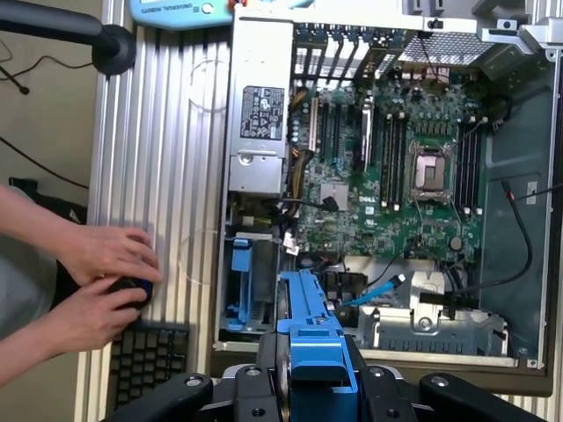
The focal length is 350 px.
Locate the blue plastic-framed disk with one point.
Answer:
(309, 309)

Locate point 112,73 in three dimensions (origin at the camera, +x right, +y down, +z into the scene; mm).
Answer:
(-288, -242, 586)

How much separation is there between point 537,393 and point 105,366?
62.9 centimetres

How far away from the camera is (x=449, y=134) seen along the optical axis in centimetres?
56.4

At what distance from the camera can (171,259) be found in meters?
0.590

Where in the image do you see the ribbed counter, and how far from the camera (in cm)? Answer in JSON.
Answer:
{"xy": [168, 132], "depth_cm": 59.1}

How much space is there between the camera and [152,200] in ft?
1.938

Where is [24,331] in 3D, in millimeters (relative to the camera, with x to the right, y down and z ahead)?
(-342, 156, 456)

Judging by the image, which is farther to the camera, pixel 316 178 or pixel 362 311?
pixel 316 178

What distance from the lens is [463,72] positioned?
549 mm

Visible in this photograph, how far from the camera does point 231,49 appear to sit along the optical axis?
418 millimetres

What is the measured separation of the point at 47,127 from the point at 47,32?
1.159 metres

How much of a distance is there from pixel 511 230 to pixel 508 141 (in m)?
0.138

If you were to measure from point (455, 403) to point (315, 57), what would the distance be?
494 millimetres

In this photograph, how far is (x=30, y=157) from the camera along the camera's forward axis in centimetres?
142.1

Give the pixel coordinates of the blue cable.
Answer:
[375,294]

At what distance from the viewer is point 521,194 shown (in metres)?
0.476

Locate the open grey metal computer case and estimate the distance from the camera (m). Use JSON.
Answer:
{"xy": [528, 264], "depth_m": 0.440}

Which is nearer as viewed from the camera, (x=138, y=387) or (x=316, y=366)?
(x=316, y=366)

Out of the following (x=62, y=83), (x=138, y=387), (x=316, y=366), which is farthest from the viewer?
(x=62, y=83)

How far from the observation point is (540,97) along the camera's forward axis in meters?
0.452
